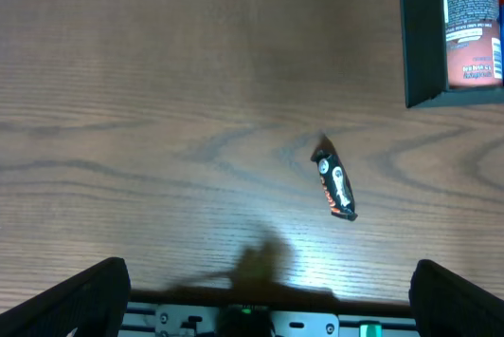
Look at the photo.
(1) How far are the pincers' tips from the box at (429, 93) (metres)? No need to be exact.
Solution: 0.27 m.
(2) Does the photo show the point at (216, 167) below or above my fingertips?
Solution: Above.
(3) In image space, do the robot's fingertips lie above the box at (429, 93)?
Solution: No.
